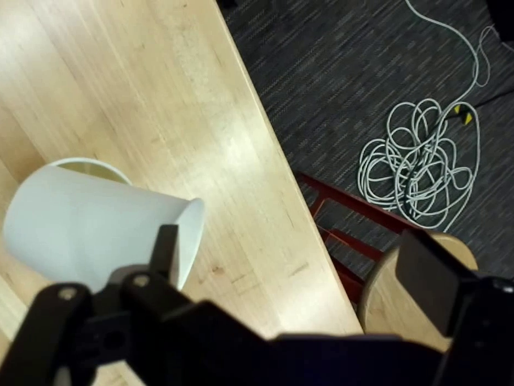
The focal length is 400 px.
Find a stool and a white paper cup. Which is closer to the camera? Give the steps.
Stool: at (390, 314), depth ≈ 90.8 cm
White paper cup: at (83, 220), depth ≈ 19.7 cm
Compare the depths: 19.7 < 90.8
Closer to the camera: white paper cup
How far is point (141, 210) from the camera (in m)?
0.197
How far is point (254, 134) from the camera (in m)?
0.360
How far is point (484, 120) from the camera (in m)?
1.812
